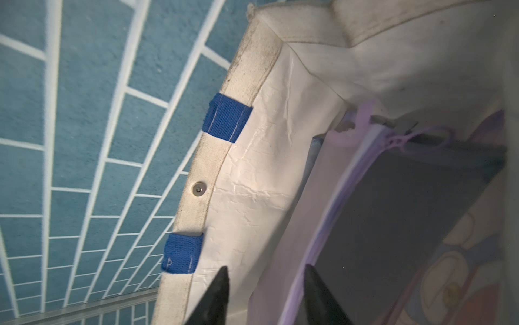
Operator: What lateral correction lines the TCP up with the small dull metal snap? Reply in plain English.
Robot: 6.6 cm to the left, more or less.
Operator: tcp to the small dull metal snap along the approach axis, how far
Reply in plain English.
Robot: 9.7 cm or so.
